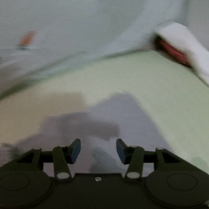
Which has more distance from the camera: the point at (62, 200) or the point at (170, 94)? -> The point at (170, 94).
How far off is the white pillow seen at (193, 58) from whoever took this picture, in millimetres? -> 345 mm.
which of the point at (146, 154) and the point at (180, 135) does the camera see from farther away -> The point at (180, 135).
Report the depth value at the point at (82, 143). (in millimetres) -> 221 mm.
